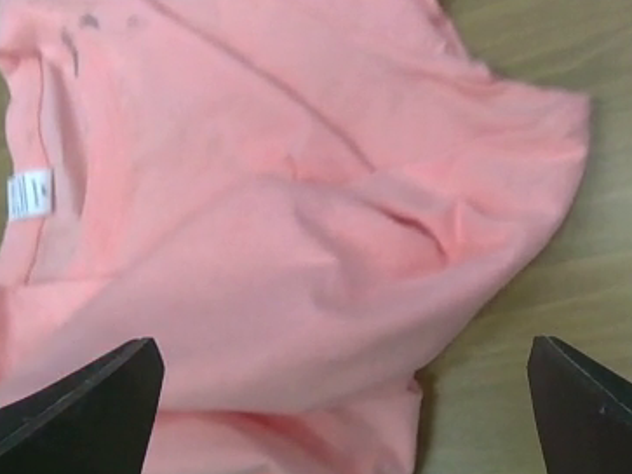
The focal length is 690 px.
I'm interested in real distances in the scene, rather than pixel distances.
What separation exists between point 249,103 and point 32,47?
0.134 meters

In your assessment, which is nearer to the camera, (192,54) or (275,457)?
(275,457)

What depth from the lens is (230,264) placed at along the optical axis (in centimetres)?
28.4

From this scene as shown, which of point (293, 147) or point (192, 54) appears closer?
point (293, 147)

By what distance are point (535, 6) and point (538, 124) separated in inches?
2.19

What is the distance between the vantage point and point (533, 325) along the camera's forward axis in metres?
0.295

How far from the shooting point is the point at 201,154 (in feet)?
1.191

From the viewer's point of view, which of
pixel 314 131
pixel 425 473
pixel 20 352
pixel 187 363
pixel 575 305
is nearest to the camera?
pixel 187 363

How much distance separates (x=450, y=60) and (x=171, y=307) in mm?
160

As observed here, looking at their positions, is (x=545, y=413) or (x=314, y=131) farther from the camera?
(x=314, y=131)

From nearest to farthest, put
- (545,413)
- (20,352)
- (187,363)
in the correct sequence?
1. (545,413)
2. (187,363)
3. (20,352)

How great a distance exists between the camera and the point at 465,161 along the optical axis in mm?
307

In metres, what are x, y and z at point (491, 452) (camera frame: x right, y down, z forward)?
(0.080, 0.097, 0.300)

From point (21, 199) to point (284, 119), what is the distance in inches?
6.45

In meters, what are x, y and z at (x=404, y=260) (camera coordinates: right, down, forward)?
(0.038, 0.010, 0.286)

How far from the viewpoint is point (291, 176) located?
33.8 cm

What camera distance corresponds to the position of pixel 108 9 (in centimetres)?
36.8

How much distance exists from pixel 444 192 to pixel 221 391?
0.431 feet

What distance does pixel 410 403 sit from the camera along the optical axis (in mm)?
301

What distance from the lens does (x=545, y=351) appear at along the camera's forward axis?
13.5 centimetres

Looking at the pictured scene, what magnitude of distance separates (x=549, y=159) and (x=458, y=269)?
62 millimetres

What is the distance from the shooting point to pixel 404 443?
29.8cm

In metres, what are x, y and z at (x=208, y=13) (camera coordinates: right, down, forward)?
(-0.055, -0.116, 0.364)
